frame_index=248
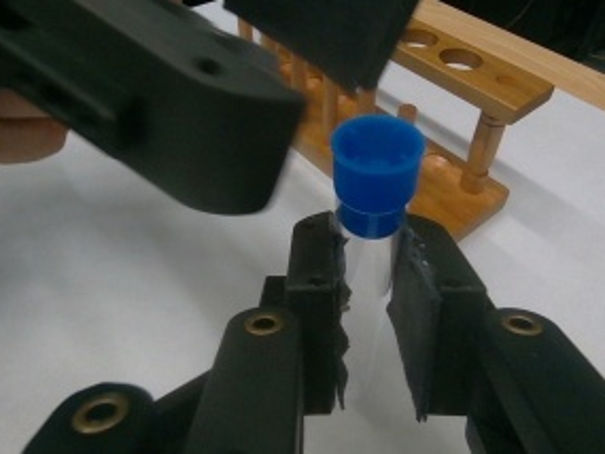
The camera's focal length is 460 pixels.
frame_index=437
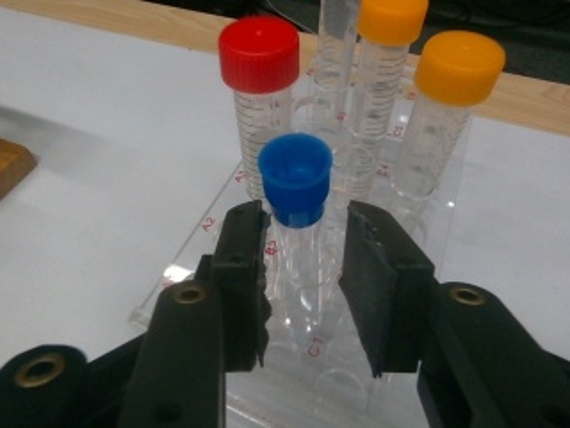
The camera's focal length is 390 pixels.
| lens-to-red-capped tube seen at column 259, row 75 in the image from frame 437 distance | 10cm |
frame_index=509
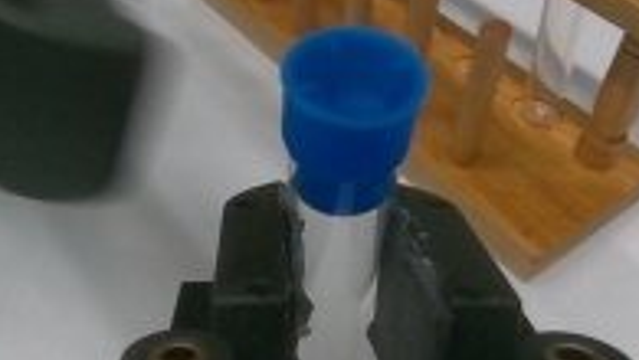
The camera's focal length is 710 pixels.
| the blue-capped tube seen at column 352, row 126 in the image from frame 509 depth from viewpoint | 7cm |
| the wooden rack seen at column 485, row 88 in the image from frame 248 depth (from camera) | 22cm |
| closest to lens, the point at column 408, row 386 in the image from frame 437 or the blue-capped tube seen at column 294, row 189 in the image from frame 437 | the blue-capped tube seen at column 294, row 189 in the image from frame 437 |
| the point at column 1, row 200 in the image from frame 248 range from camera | 29cm |
